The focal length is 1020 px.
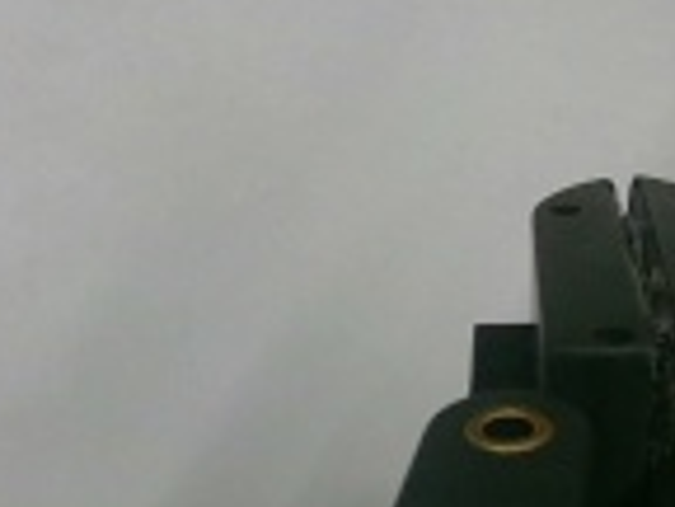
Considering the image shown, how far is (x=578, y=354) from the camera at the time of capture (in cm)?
8.0

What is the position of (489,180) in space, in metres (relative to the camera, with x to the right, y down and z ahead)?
(0.035, -0.017, 0.230)

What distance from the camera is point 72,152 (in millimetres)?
229

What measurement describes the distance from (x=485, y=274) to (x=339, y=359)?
0.037 meters

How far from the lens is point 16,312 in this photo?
0.687ft

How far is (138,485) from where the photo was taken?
0.192 metres

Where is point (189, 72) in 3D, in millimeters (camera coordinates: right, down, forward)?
(-31, -41, 242)

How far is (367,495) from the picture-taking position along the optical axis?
0.191 metres

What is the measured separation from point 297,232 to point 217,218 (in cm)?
1.7

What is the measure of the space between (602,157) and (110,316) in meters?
0.114

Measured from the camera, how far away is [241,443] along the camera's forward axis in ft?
0.643

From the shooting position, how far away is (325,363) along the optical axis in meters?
0.205

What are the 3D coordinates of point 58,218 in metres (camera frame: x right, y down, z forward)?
(-0.054, -0.007, 0.220)

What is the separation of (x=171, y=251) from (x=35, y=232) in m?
0.026

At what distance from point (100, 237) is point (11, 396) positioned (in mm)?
37

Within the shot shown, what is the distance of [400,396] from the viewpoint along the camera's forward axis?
0.201 meters

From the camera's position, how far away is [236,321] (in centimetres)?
20.9
